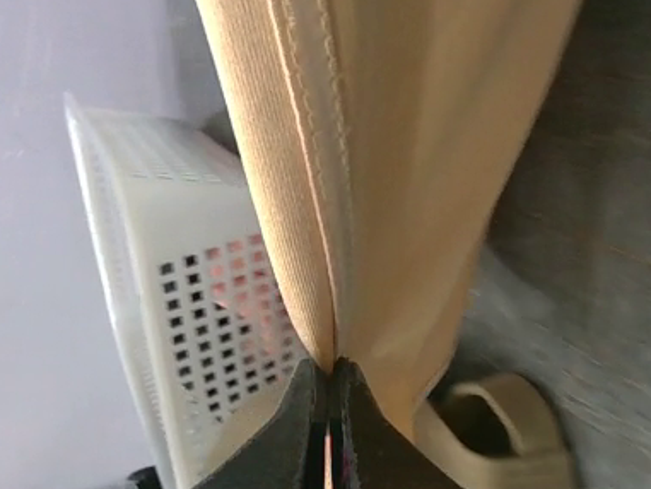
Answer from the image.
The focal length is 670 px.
**Report the depth value at the spot at pixel (21, 313).
A: 29.3 cm
B: 76.6 cm
C: 47.4 cm
D: 123.8 cm**
B

**what depth is the spot at pixel (581, 188) at
A: 19.0 cm
B: 32.4 cm
C: 94.3 cm
D: 55.3 cm**
A

**What's the distance from my viewpoint to the spot at pixel (638, 161)?
A: 67.5 cm
B: 17.0 cm
C: 33.9 cm
D: 134.7 cm**
B

